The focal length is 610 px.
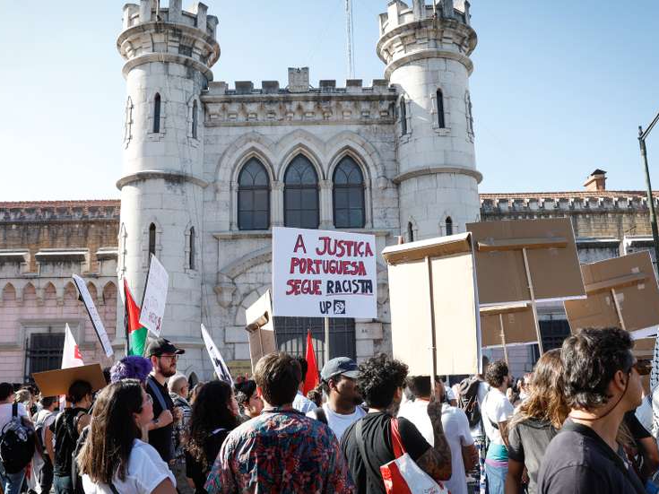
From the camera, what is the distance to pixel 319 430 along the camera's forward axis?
9.83 feet

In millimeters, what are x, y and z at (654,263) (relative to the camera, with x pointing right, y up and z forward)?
(9388, -465, 18099)

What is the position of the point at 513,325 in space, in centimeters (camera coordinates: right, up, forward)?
(256, -109, 867)

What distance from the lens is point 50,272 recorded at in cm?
1739

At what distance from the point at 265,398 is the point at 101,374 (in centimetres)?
295

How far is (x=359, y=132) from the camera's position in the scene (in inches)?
694

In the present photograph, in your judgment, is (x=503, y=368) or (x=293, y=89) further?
(x=293, y=89)

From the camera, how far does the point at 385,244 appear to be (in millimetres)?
17088

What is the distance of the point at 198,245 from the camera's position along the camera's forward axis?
16.5m

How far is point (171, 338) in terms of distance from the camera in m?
15.3

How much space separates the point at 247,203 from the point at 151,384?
1270 cm

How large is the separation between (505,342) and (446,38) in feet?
37.4

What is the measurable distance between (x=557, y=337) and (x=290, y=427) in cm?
1673

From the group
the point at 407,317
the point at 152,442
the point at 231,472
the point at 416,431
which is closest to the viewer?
the point at 231,472

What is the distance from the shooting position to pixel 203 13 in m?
17.3

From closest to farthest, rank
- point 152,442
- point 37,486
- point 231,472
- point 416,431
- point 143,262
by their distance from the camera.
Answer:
1. point 231,472
2. point 416,431
3. point 152,442
4. point 37,486
5. point 143,262

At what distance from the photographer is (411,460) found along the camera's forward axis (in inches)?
133

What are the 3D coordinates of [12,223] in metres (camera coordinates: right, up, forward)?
(-11.61, 0.85, 21.86)

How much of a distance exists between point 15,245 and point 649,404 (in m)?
22.3

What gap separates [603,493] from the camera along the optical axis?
2150 millimetres

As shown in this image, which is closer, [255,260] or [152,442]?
[152,442]

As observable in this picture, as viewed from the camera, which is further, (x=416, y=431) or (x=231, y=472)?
(x=416, y=431)

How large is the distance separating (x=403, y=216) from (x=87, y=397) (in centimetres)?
1238
